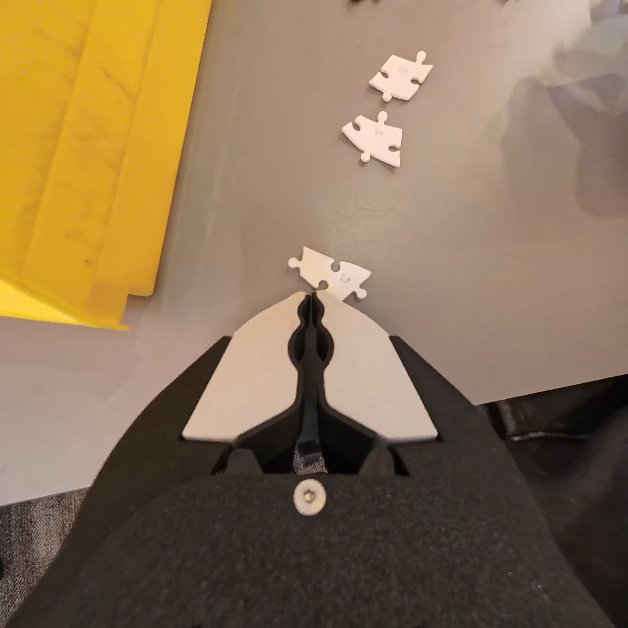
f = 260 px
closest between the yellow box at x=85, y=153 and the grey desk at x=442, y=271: the yellow box
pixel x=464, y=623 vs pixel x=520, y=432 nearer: pixel x=464, y=623
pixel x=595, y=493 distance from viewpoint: 0.143 m
